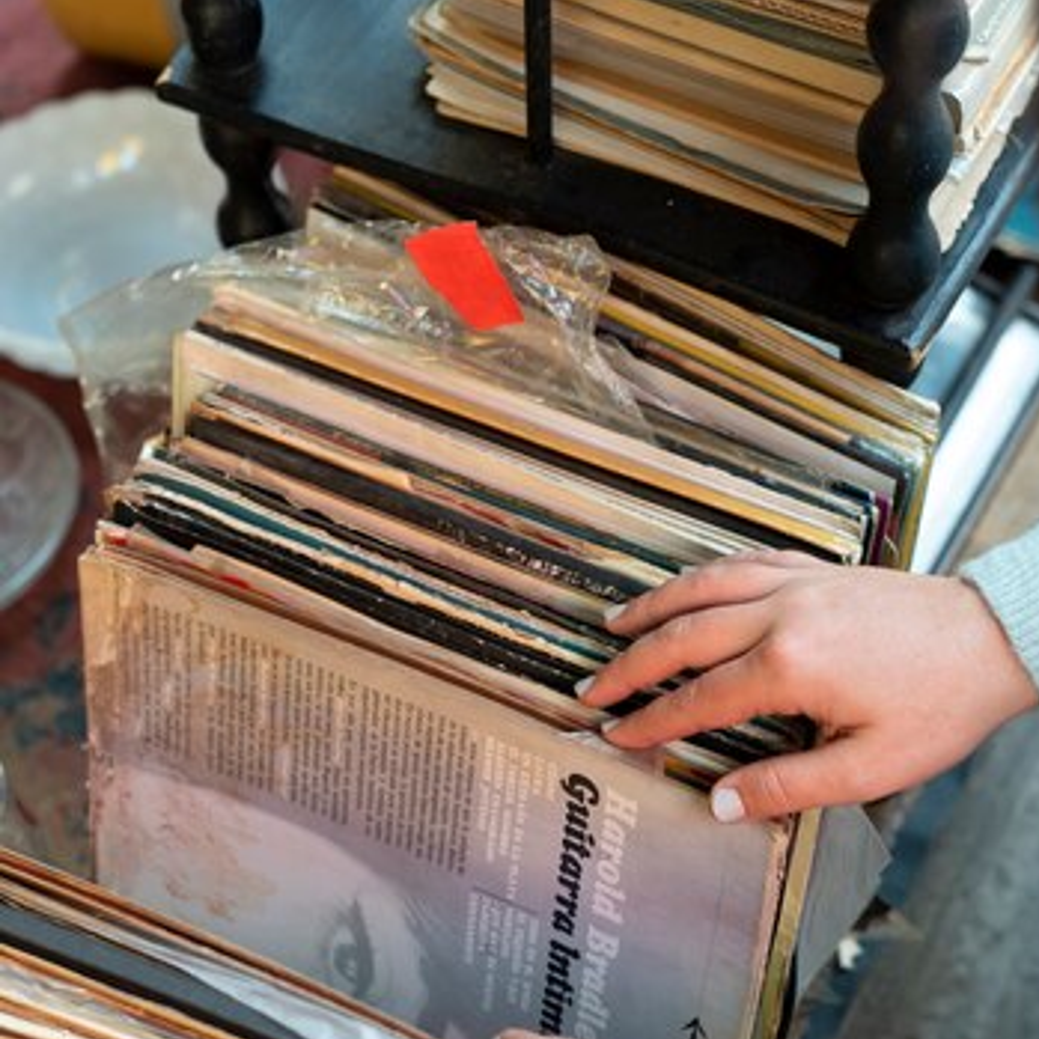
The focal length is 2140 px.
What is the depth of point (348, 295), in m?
1.09
